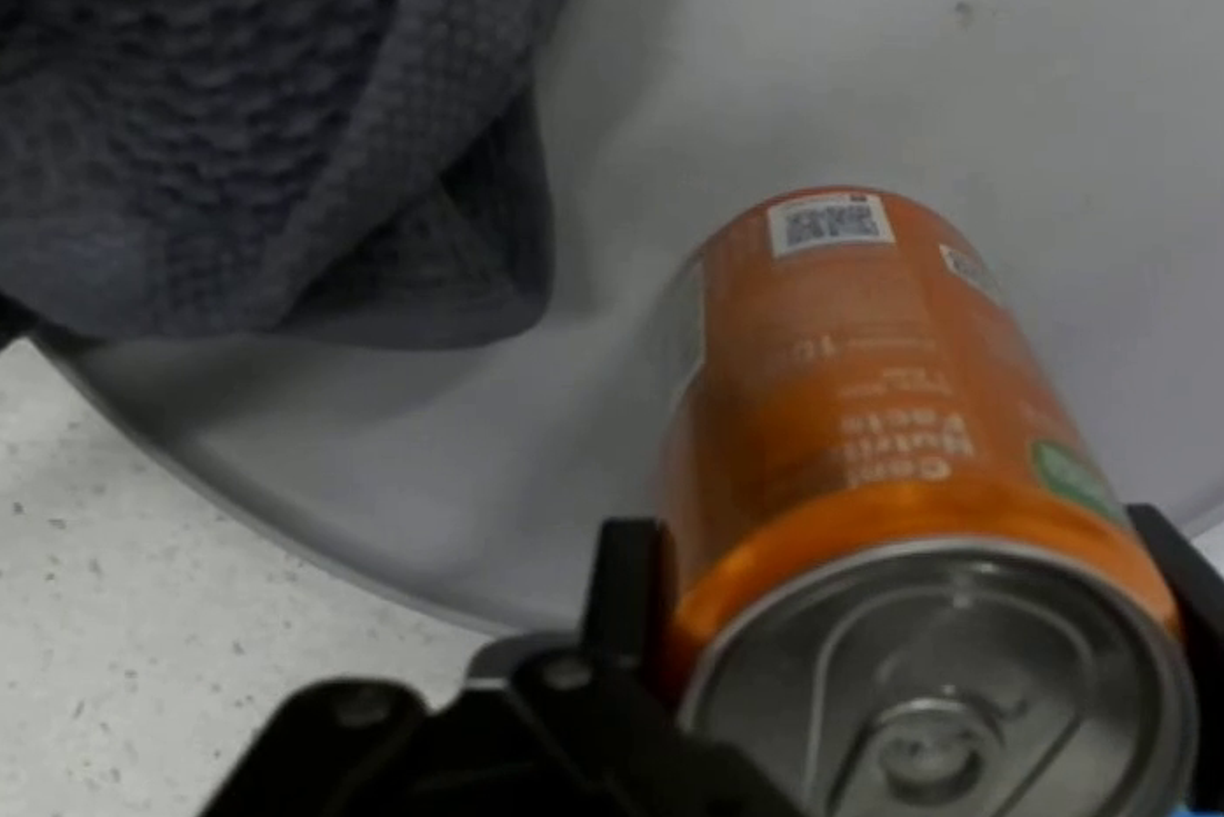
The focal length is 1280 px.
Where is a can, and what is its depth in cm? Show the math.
Location: (922, 647)
Endpoints: (670, 527), (1137, 538)
Apparent size = √((1137 - 670)² + (538 - 527)²) = 467 px
Real size ≈ 5.1 cm
Depth = focal length · real size / apparent size = 1280 · 5.1 / 467 = 14.0 cm
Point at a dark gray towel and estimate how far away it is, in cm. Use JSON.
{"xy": [79, 79], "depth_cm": 14.8}
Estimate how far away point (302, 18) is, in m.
0.148
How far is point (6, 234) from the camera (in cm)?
15.5
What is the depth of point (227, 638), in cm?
26.6
